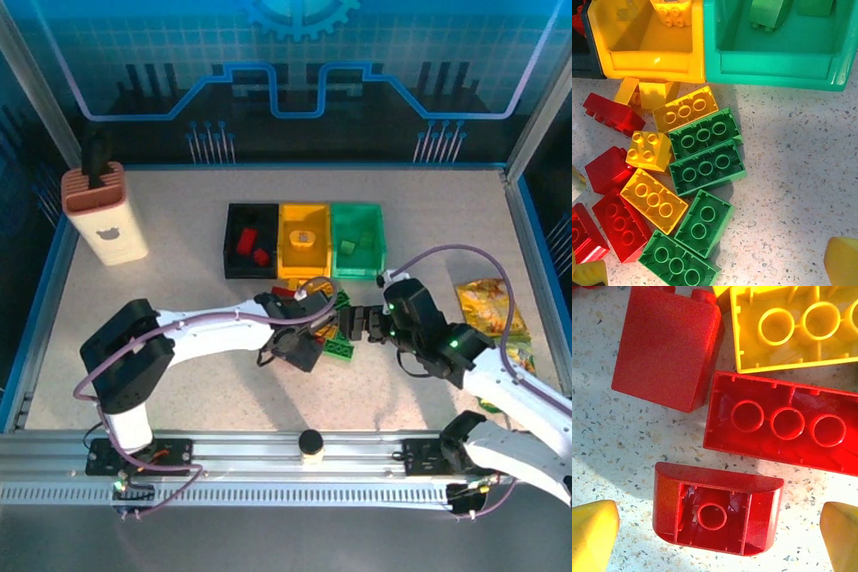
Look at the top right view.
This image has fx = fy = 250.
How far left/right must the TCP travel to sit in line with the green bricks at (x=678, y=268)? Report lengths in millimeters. left by 16
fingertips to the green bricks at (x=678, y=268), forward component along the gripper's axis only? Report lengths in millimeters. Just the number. 79
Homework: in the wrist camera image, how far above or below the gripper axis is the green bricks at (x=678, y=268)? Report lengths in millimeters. down by 103
